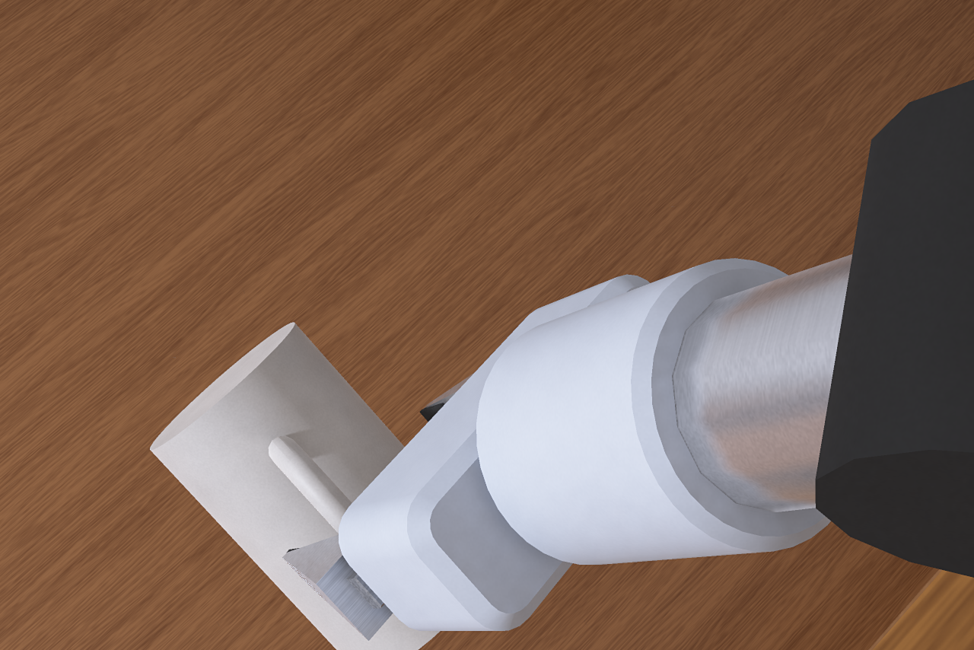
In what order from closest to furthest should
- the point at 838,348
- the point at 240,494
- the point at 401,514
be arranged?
the point at 838,348
the point at 401,514
the point at 240,494

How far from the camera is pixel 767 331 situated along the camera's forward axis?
264 mm

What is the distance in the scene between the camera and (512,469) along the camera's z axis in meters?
0.33

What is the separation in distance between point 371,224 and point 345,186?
0.195 feet

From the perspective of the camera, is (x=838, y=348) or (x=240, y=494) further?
(x=240, y=494)

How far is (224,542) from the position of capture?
143.8cm

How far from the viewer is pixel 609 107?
1.65 meters

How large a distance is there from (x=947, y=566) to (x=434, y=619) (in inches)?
5.98

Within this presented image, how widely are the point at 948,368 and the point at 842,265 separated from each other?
53 millimetres

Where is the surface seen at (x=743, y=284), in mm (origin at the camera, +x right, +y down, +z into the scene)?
(56, -9, 301)

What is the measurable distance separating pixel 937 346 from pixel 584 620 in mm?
1228

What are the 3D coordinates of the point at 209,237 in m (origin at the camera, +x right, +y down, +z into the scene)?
(-0.319, -0.100, 1.583)

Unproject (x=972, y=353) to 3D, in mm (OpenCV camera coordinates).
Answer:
(73, 4, 208)

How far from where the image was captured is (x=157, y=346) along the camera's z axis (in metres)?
1.53

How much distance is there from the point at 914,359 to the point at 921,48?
1578mm

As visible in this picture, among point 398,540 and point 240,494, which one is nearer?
point 398,540

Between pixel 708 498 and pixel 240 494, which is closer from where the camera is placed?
pixel 708 498

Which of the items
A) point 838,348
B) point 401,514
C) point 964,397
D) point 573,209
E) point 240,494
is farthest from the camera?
point 573,209

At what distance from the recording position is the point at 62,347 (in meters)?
1.53

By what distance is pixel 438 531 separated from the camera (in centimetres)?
33.7

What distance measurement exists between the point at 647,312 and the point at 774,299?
3.2 centimetres

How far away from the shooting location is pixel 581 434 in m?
0.30

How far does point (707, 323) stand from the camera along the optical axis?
28.5 centimetres
